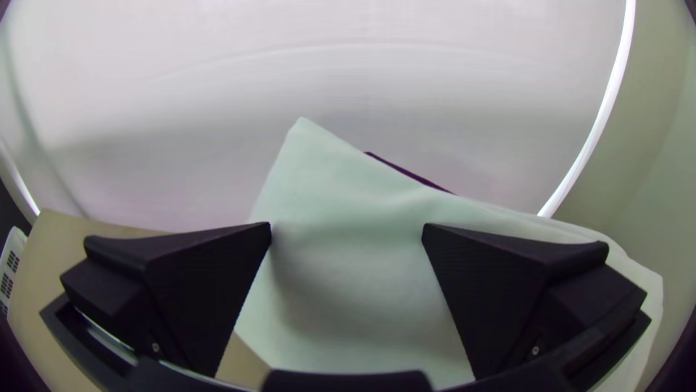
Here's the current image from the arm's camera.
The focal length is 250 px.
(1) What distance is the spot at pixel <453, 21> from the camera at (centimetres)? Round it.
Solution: 22 cm
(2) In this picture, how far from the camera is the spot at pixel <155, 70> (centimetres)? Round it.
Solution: 22 cm
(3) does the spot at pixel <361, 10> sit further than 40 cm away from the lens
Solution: No
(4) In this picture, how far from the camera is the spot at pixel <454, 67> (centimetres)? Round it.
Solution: 26 cm
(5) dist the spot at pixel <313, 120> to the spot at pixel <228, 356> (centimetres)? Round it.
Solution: 29 cm
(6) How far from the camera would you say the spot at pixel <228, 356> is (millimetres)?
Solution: 180 mm
